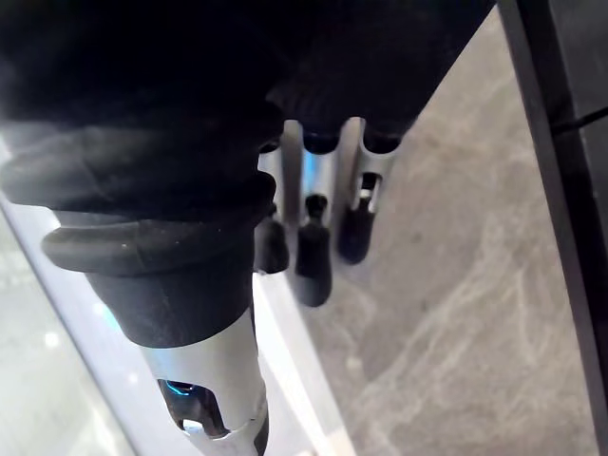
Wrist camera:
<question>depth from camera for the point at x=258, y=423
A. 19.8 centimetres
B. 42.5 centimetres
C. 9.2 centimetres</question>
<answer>C</answer>
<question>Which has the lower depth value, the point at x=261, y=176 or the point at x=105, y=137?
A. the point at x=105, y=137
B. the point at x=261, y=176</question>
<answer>A</answer>
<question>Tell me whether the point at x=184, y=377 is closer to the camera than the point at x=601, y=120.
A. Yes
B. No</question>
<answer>A</answer>
